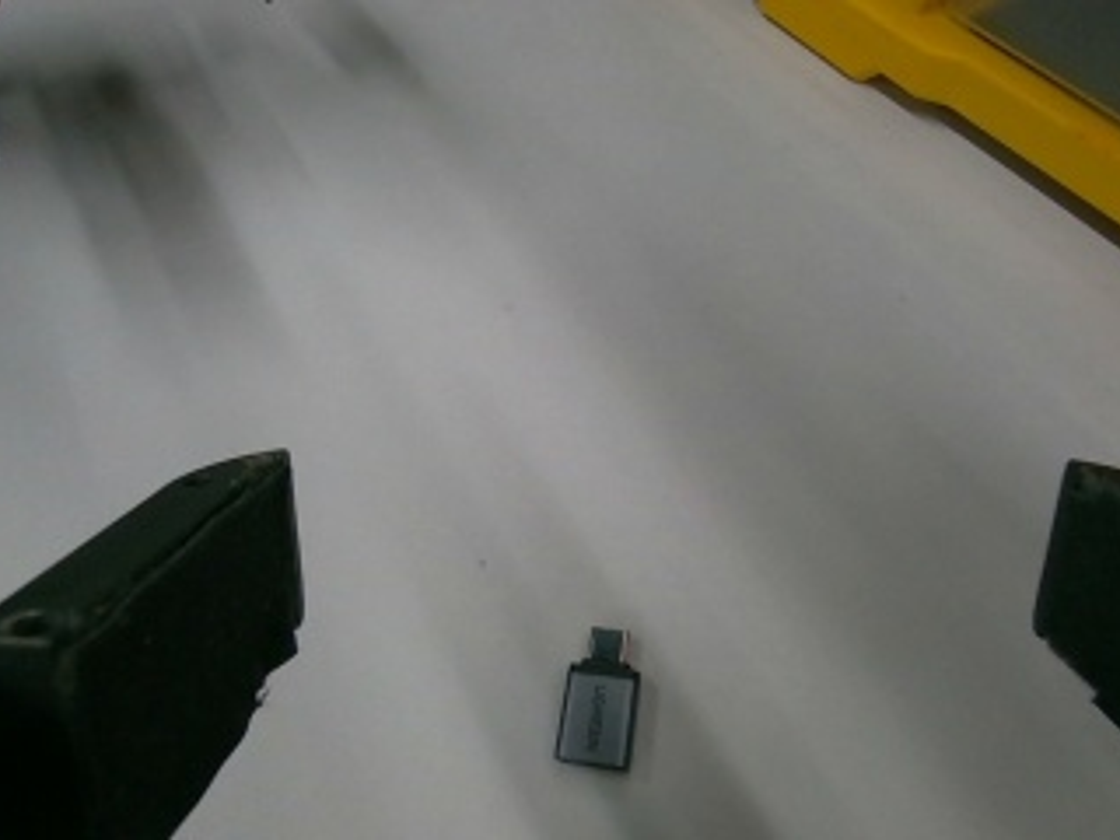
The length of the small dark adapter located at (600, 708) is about 25 millimetres.
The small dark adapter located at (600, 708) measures 14 millimetres across.
